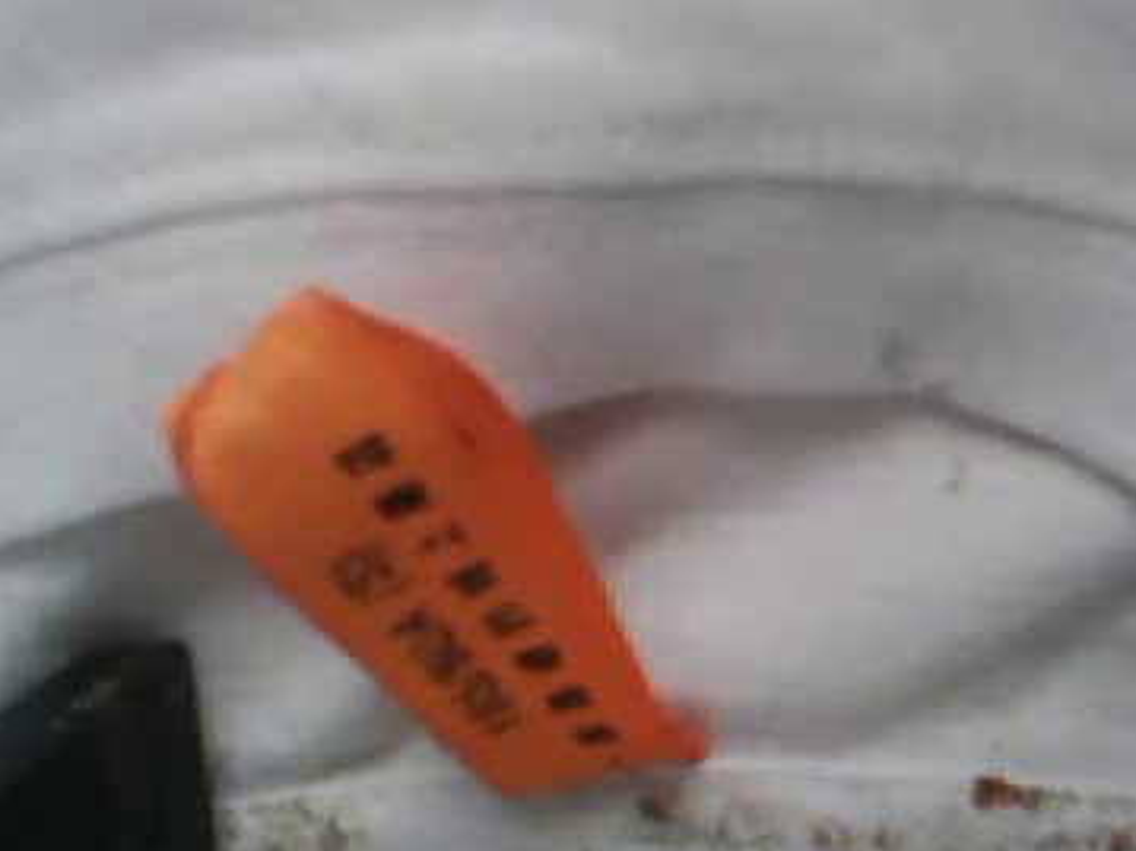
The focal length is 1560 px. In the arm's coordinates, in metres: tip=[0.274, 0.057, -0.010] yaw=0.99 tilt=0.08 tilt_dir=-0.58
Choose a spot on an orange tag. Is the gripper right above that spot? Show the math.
Orange tag: pixel (506, 665)
Going straight down, the gripper lands at: (821, 749)
Gap right in the picture ~ -0.023 m
Gap up in the picture ~ 0.013 m
Picture right, in the arm's axes = (cos(yaw), sin(yaw)) = (cos(0.99), sin(0.99)) = (0.549, 0.836)
Picture up, in the arm's axes = (-sin(yaw), cos(yaw)) = (-0.836, 0.549)
Move = gap right * picture right + gap up * picture up = -0.023 * (0.549, 0.836) + 0.013 * (-0.836, 0.549) = (-0.023, -0.012) m
Target = tip + move = (0.274, 0.057) + (-0.023, -0.012) = (0.251, 0.045) m
Distance to move = sqrt((-0.023)**2 + (-0.012)**2) = 0.026 m
Lined up (within 0.02 m)? 0.026 >= 0.02, so no
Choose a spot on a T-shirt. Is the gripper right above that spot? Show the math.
T-shirt: pixel (1105, 179)
Going straight down, the gripper lands at: (821, 749)
Gap right in the picture ~ 0.018 m
Gap up in the picture ~ 0.045 m
Picture right, in the arm's axes = (cos(yaw), sin(yaw)) = (cos(0.99), sin(0.99)) = (0.549, 0.836)
Picture up, in the arm's axes = (-sin(yaw), cos(yaw)) = (-0.836, 0.549)
Move = gap right * picture right + gap up * picture up = 0.018 * (0.549, 0.836) + 0.045 * (-0.836, 0.549) = (-0.028, 0.040) m
Target = tip + move = (0.274, 0.057) + (-0.028, 0.040) = (0.246, 0.097) m
Distance to move = sqrt((-0.028)**2 + 0.040**2) = 0.049 m
Lined up (within 0.02 m)? 0.049 >= 0.02, so no
